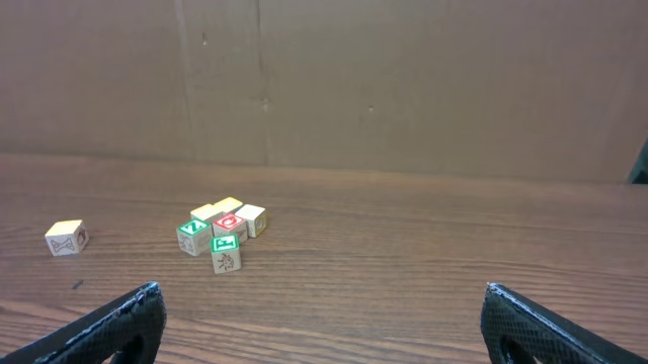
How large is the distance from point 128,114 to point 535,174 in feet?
2.571

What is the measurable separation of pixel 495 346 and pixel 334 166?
55.5cm

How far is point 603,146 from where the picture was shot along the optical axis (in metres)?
0.568

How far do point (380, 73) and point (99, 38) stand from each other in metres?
0.500

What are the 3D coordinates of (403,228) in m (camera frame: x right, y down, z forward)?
(0.115, 0.066, 0.458)

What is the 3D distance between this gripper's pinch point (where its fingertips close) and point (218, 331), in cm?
25.2

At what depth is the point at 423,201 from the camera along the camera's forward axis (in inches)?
20.79

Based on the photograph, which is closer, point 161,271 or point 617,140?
point 161,271

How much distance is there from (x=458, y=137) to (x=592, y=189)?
0.252 m

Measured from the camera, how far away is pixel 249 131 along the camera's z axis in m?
0.625

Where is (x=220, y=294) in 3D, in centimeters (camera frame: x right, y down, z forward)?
(-10.6, 12.0, 34.3)

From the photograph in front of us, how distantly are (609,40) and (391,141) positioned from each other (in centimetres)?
35.7

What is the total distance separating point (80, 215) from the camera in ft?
1.564

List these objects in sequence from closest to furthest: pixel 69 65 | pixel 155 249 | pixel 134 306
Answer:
pixel 134 306, pixel 155 249, pixel 69 65

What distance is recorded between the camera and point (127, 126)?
649 mm

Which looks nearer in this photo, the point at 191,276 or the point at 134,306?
the point at 134,306

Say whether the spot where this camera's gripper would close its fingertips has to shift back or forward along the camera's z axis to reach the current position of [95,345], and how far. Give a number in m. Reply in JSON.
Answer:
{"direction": "back", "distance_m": 0.028}

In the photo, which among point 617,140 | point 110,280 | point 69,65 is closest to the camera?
point 110,280

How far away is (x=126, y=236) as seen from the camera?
43.4 cm

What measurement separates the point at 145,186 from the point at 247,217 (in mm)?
259

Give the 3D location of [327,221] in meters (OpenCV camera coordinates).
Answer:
(0.009, 0.059, 0.472)

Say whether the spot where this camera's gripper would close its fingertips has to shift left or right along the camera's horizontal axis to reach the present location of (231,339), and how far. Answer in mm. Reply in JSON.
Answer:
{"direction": "left", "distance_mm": 81}

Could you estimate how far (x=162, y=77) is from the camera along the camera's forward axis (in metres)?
0.597

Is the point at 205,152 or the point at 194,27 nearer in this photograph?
the point at 194,27

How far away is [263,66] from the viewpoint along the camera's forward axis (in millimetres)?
570

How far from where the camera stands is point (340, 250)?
0.412 meters

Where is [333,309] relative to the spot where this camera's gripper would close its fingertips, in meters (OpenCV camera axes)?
(0.012, 0.094, 0.231)
